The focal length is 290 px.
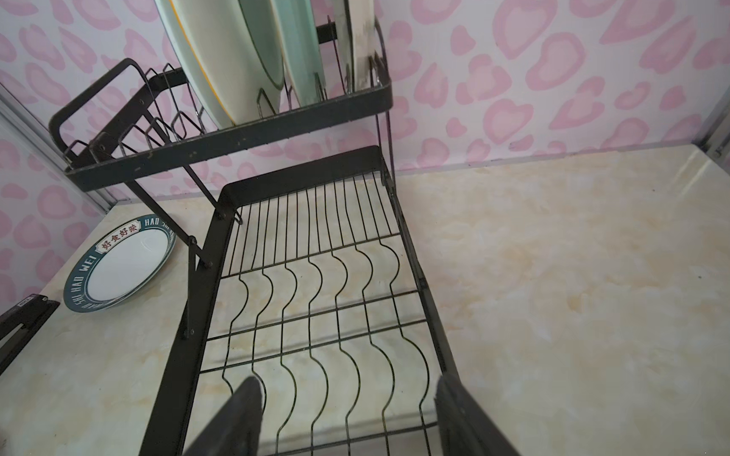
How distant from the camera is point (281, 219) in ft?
1.563

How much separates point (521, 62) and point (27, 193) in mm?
939

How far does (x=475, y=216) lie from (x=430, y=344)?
205mm

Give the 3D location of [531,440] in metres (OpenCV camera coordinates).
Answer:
(0.148, 0.177, 0.263)

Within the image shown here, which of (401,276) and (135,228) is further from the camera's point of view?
(135,228)

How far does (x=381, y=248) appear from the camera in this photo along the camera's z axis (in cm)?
40.3

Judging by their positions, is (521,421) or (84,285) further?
(84,285)

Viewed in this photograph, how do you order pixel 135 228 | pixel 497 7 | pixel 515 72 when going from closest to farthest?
pixel 497 7, pixel 515 72, pixel 135 228

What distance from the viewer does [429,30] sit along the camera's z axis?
404 millimetres

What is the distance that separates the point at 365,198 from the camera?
481 mm

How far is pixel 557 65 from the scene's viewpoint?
0.425 meters

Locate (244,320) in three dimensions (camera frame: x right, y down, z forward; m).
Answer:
(-0.158, 0.113, 0.361)

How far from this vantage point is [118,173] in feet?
0.692

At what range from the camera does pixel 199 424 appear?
30.8 cm

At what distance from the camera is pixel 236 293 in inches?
15.32

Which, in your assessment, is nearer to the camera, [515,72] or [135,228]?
[515,72]

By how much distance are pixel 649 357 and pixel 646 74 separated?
365mm

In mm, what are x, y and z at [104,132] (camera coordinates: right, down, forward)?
(-238, -82, 243)

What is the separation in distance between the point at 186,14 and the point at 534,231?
1.414 feet

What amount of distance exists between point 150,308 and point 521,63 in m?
0.658

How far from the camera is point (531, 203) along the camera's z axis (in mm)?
436

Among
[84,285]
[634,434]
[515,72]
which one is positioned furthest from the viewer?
[84,285]

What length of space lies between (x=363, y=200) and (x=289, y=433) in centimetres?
31.7
